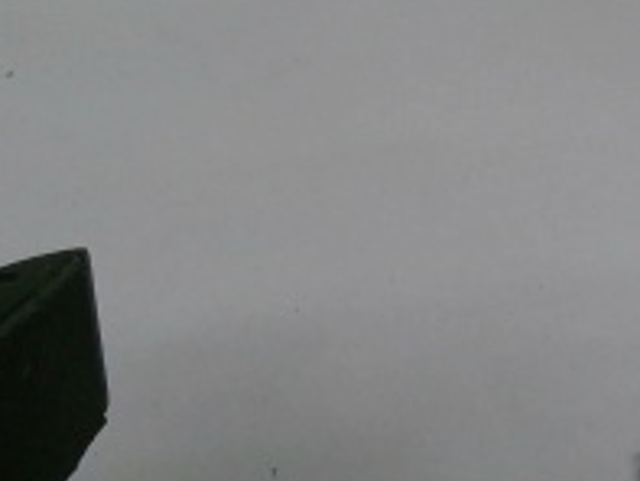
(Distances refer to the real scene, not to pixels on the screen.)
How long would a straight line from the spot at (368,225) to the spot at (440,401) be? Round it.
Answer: 0.05 meters
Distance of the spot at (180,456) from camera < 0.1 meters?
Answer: no
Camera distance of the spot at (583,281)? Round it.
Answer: 0.19 meters
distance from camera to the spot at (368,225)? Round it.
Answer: 0.19 meters
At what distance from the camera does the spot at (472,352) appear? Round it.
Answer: 0.17 meters
